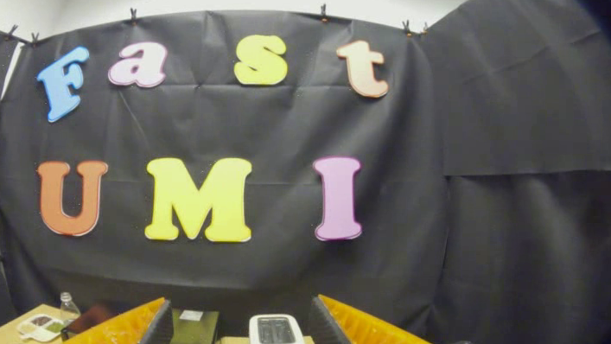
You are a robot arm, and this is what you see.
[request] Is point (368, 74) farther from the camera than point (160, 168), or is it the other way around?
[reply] Point (368, 74)
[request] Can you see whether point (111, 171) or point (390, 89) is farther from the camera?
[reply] Point (390, 89)
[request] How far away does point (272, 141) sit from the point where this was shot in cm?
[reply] 90cm
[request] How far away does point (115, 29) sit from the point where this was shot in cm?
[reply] 81cm
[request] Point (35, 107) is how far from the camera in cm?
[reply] 66cm
